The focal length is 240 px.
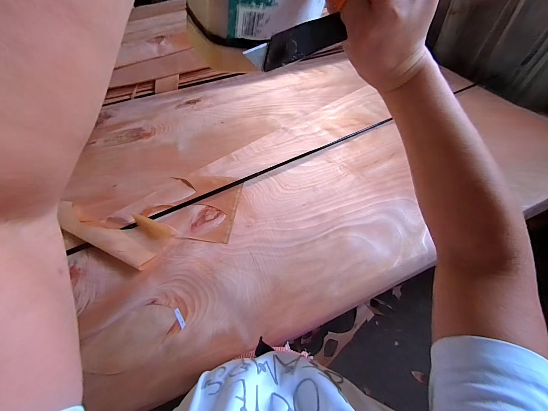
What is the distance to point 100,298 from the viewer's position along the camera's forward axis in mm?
767

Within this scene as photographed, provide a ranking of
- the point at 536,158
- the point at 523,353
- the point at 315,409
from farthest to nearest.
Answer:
1. the point at 536,158
2. the point at 315,409
3. the point at 523,353

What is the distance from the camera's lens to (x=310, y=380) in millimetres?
271

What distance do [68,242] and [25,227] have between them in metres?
0.97

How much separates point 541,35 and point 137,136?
7.590 ft

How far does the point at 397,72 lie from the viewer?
22.1cm

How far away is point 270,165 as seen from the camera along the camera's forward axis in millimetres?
1039

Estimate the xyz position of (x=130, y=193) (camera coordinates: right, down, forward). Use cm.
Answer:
(-60.4, -4.9, 101.8)

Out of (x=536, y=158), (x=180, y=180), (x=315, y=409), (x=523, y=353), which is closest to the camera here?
(x=523, y=353)

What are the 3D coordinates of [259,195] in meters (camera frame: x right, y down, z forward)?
(-0.059, -0.040, 0.955)

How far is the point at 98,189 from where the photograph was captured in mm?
1020

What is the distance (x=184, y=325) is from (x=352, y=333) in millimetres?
988

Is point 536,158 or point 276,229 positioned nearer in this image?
point 276,229

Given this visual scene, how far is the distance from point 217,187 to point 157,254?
33.9 cm

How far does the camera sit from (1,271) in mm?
113

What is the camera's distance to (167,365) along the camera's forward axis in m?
0.66

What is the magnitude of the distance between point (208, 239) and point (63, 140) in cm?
76.1

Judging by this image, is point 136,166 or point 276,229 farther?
point 136,166

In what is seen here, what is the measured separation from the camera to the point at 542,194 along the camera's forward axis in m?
0.92

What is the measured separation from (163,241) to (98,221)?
10.84 inches

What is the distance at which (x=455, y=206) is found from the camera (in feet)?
0.80

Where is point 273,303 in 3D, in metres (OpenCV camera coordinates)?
(-0.002, 0.299, 0.741)

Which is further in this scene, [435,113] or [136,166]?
[136,166]
